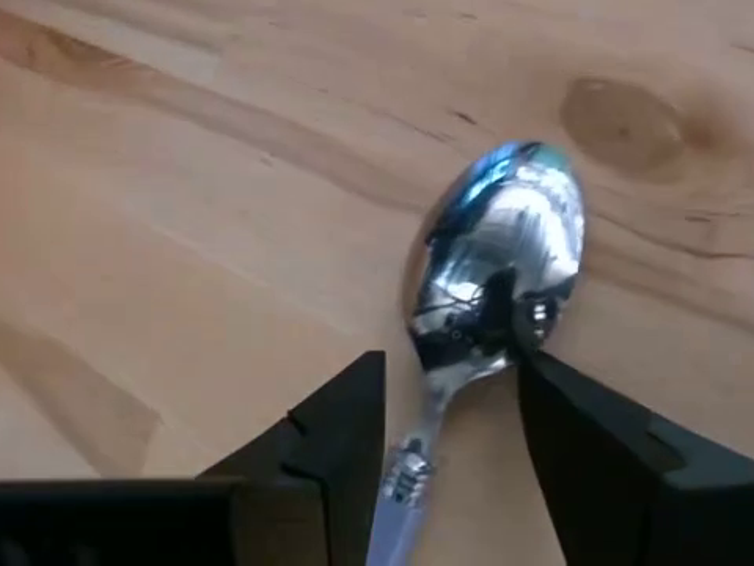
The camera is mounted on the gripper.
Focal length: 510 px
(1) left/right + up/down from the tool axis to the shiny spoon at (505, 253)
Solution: 0.008 metres to the right, 0.026 metres up
